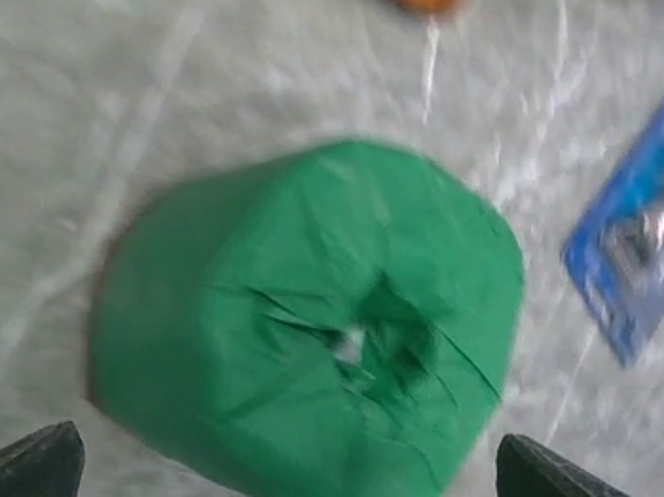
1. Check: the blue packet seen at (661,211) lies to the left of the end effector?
No.
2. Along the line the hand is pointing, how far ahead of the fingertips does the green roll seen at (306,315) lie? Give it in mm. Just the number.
46
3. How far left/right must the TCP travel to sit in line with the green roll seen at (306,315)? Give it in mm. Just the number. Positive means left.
-3
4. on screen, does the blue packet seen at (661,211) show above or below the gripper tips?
Above.
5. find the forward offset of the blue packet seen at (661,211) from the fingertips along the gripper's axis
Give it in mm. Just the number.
275
